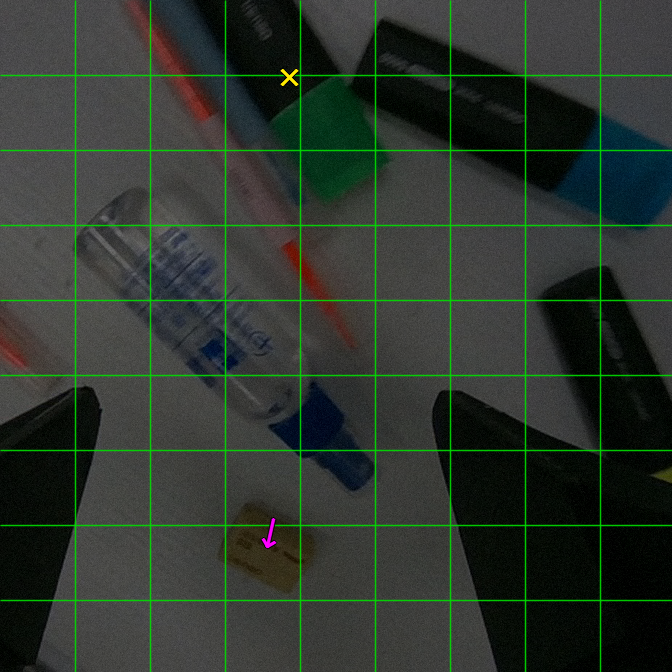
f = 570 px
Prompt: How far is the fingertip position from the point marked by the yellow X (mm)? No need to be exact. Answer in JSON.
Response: {"result_mm": 98}

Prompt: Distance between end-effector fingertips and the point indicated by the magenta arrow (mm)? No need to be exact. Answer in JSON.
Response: {"result_mm": 98}

